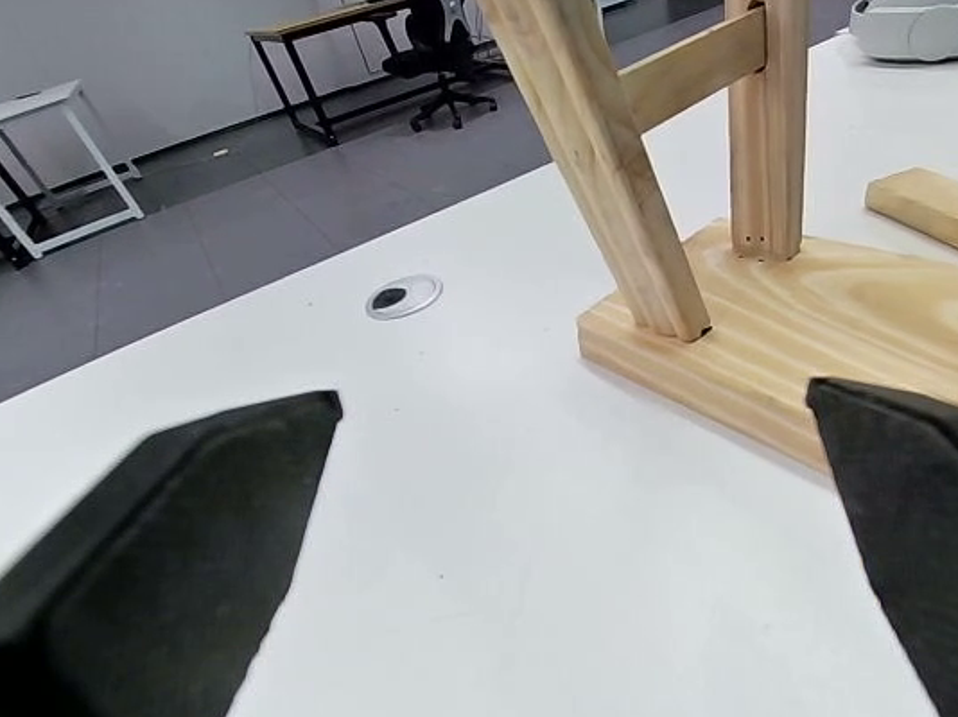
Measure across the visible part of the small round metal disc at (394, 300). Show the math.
Physical size: about 6.0 cm
Endpoints: (366, 310), (442, 284)
Size in pixels = sqrt((442 - 366)^2 + (310 - 284)^2) = 80 px
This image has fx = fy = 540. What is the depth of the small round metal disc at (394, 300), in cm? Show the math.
Distance from the camera = focal length * physical size / size in pixels = 540 * 6.0 / 80 = 40.5 cm
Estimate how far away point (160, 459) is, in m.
0.062
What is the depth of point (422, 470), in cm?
27.0
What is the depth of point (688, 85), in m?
0.215
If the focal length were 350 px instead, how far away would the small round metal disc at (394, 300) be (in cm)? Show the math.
Distance from the camera = focal length * physical size / size in pixels = 350 * 6.0 / 80 = 26.2 cm
